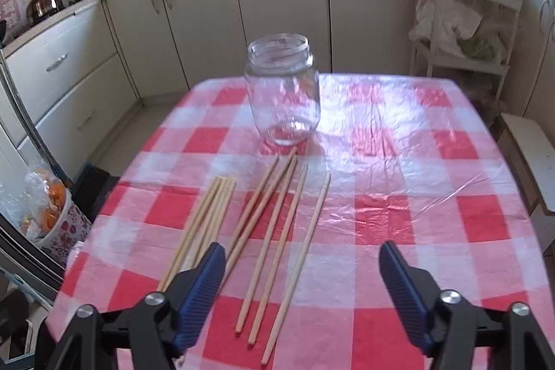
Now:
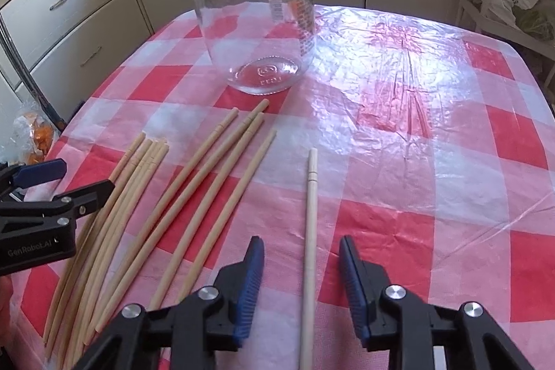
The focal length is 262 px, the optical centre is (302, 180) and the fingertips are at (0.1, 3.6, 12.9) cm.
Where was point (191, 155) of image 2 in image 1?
[256, 184]
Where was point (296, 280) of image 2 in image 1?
[341, 237]
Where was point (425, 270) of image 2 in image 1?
[408, 221]
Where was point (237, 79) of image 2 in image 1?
[271, 136]
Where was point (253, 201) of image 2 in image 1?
[305, 203]
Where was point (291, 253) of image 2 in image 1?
[335, 224]
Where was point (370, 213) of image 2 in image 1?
[371, 199]
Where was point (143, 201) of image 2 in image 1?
[228, 214]
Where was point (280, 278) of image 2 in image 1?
[332, 237]
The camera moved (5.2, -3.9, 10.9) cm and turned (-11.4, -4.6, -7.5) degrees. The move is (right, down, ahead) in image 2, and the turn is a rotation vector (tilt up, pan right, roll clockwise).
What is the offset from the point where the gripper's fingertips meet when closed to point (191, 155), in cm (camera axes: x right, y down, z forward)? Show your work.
In image 1: (256, 184)
Lens distortion: too large to triangulate
Depth ≈ 16.9 cm
Right of the camera ≈ -7.7 cm
Down from the camera ≈ -1.7 cm
From the fingertips = (right, down, depth) − fingertips = (-7.7, -1.7, 16.9) − (0.1, 3.6, 12.9) = (-7.8, -5.3, 4.0) cm
If I closed now, would that point be between the fingertips? no
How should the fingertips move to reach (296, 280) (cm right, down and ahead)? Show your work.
In image 1: (341, 237)
Lens distortion: small
Without the rotation = (341, 237) rotated by (11.4, 4.6, 7.5) degrees = (357, 190)
Parallax in y = 190 − 280 = -90 px
Pixels from centre = 190 − 180 = 10 px
Depth = (focal length × move down − pixels from centre × move ahead) / parallax = (262 × (-3.9) − 10 × 10.9) / (-90) = (-1021.8 − 109) / (-90) = -1130.8 / (-90) = 12.6 cm
Right of the camera ≈ -0.3 cm
Down from the camera ≈ 5.1 cm
From the fingertips = (right, down, depth) − fingertips = (-0.3, 5.1, 12.6) − (0.1, 3.6, 12.9) = (-0.4, 1.5, -0.3) cm
If I closed now, would that point be between the fingertips? maybe
